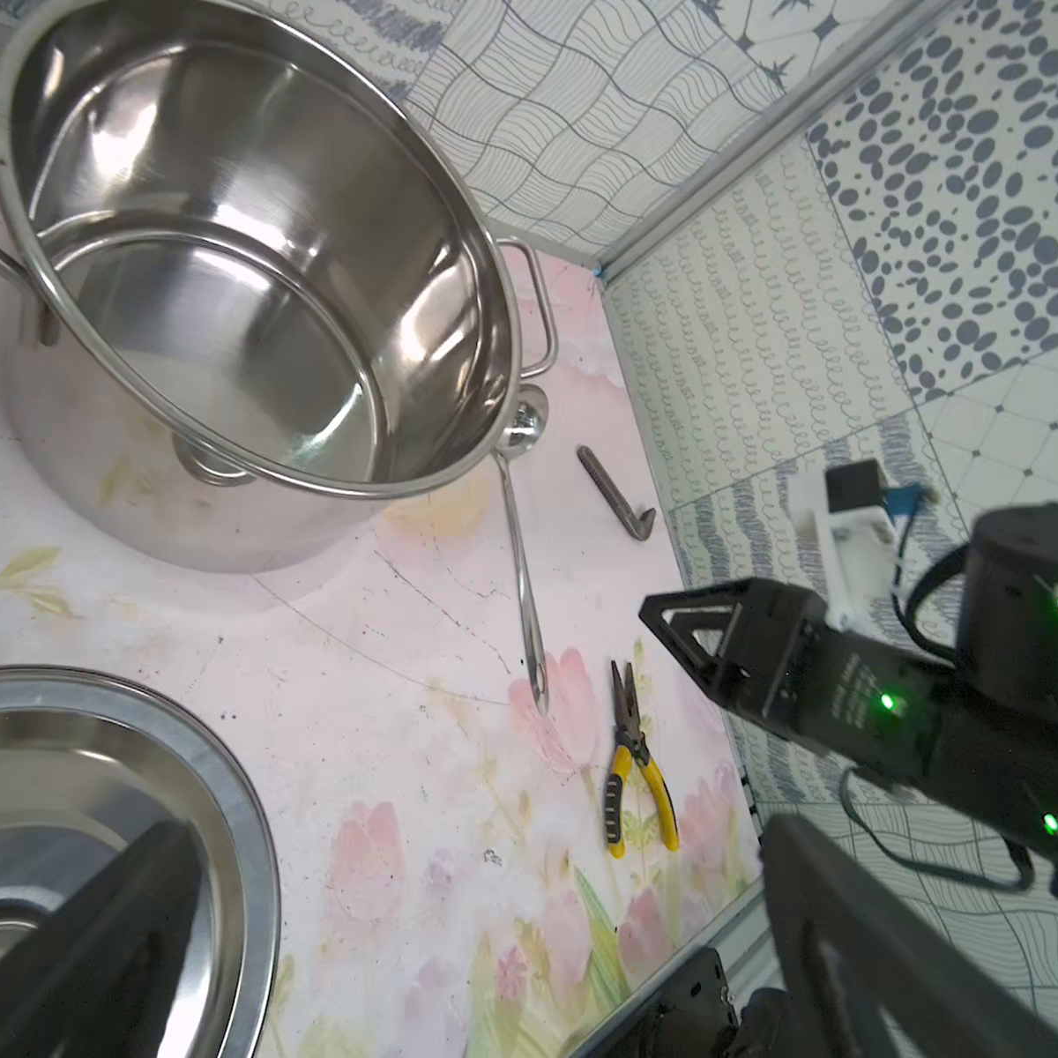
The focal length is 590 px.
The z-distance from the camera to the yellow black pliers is 55.4 cm.
